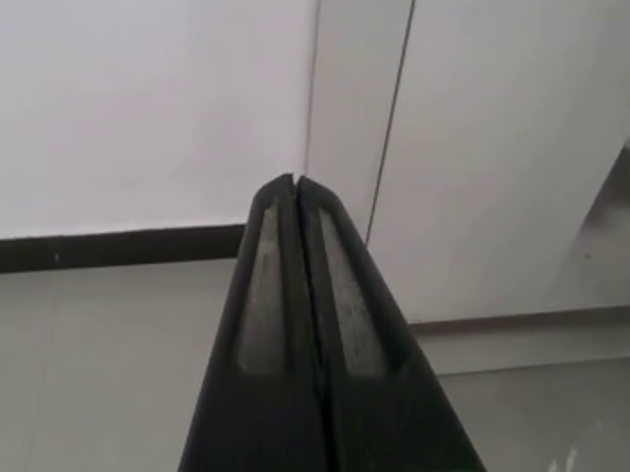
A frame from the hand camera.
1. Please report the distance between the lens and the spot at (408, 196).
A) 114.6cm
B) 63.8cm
B
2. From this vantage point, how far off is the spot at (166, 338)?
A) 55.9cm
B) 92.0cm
B
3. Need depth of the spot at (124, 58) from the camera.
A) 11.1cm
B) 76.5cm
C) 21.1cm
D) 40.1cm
B
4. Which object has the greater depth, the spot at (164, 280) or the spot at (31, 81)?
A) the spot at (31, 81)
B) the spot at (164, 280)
B
